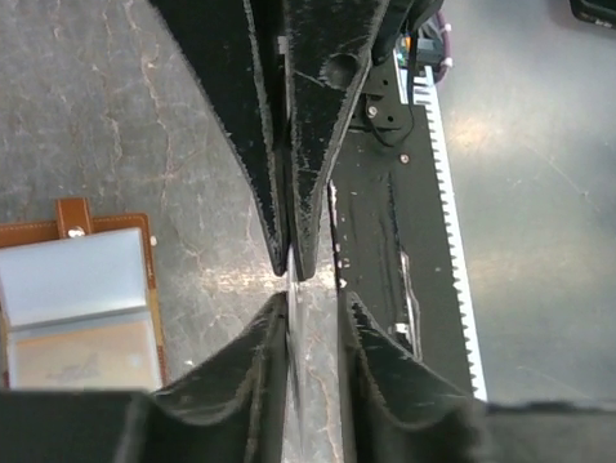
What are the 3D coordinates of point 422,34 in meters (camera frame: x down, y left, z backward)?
(-0.208, -0.120, -0.530)

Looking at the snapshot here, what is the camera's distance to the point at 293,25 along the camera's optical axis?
100 mm

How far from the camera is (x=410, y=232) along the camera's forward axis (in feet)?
1.531

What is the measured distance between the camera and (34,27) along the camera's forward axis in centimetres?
42.1

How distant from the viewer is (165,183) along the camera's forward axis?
0.416 m

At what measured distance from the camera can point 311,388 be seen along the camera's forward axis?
1.322ft

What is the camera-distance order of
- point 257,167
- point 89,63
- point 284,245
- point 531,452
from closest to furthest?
point 531,452 → point 257,167 → point 284,245 → point 89,63

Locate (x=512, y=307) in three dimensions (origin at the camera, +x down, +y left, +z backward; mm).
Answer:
(73, -196, -477)

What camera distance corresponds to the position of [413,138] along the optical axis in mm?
498

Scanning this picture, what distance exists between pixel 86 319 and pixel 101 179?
0.364 feet

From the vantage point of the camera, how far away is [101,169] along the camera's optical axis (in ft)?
1.325

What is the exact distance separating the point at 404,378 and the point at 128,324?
1.057 ft

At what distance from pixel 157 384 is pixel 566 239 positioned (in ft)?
1.388

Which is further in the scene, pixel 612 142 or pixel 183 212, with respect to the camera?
pixel 612 142

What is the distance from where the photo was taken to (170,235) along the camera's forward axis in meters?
0.405

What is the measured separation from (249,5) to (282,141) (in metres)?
0.041

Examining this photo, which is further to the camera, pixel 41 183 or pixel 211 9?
pixel 41 183

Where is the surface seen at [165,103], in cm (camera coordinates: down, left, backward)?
(-10.9, 12.2, -43.6)

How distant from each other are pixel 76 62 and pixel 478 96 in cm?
39.7

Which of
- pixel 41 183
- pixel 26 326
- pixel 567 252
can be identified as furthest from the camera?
pixel 567 252

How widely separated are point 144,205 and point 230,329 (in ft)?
0.393

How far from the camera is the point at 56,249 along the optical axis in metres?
0.340

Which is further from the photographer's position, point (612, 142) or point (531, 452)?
point (612, 142)
